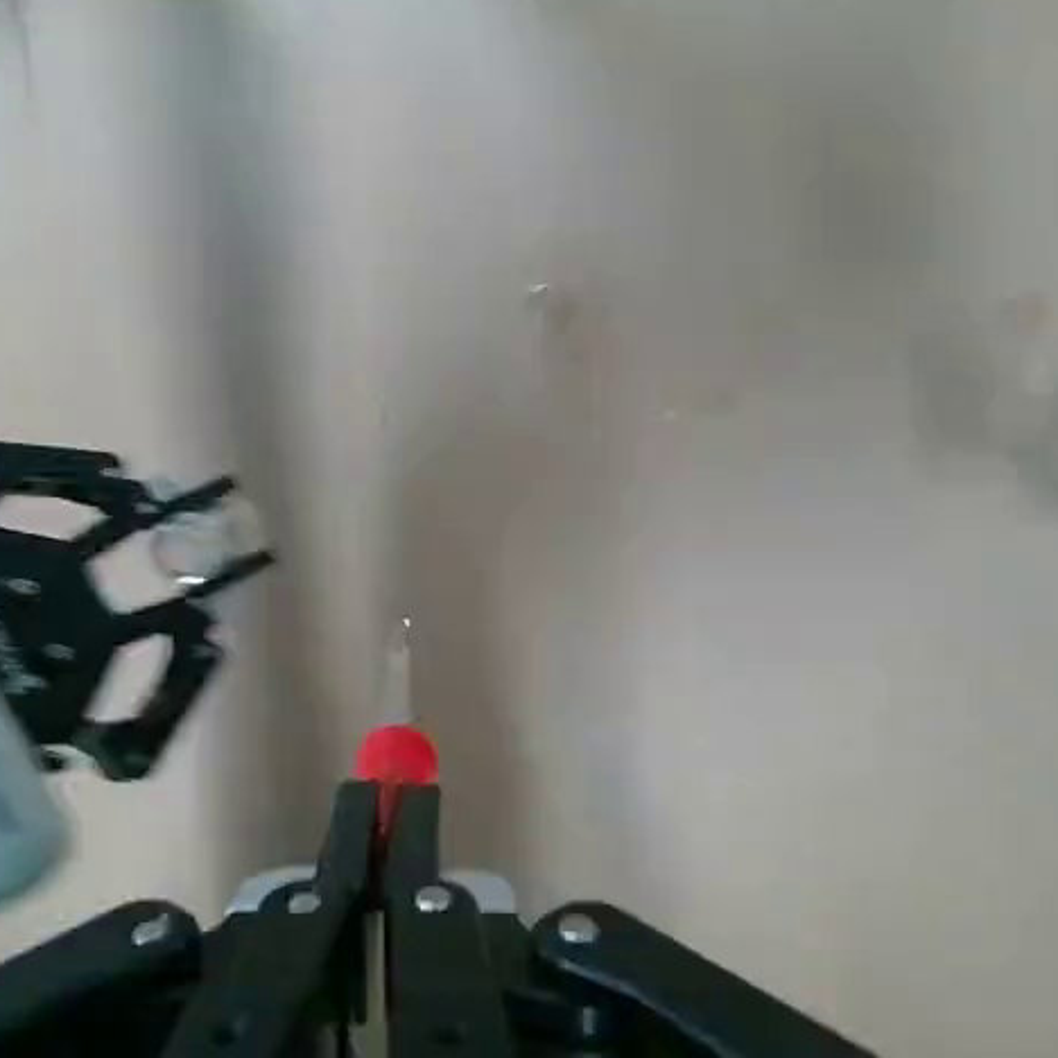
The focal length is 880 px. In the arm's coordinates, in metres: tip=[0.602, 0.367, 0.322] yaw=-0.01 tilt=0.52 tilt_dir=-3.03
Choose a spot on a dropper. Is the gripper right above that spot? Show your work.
Dropper: pixel (396, 758)
Where the gripper would land: (745, 528)
Gap right in the image ≈ -0.003 m
Gap up in the image ≈ 0.009 m (measured parallel to the ground, though from here the point appears below the landing spot)
Image right, in the arm's axes = (cos(yaw), sin(yaw)) = (cos(-0.01), sin(-0.01)) = (1.000, -0.010)
Image up, in the arm's axes = (-sin(yaw), cos(yaw)) = (0.010, 1.000)
Move = gap right * image right + gap up * image up = -0.003 * (1.000, -0.010) + 0.009 * (0.010, 1.000) = (-0.003, 0.009) m
Target = tip + move = (0.602, 0.367) + (-0.003, 0.009) = (0.599, 0.376) m
Distance to move = sqrt((-0.003)^2 + 0.009^2) = 0.009 m
Lined up (within 0.02 m)? 0.009 < 0.02, so yes
